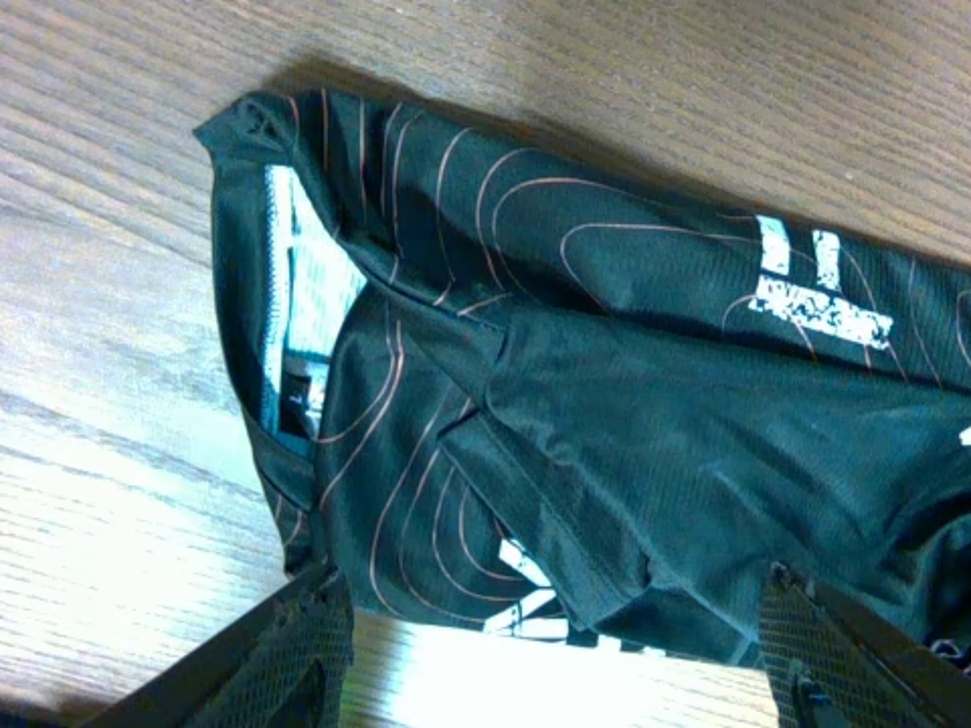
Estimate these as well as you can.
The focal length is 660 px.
[INFO] fingertip plane to the black garment seen at column 715, row 407: 4.5 in
[INFO] the black garment seen at column 715, row 407 side relative to gripper (left/right): right
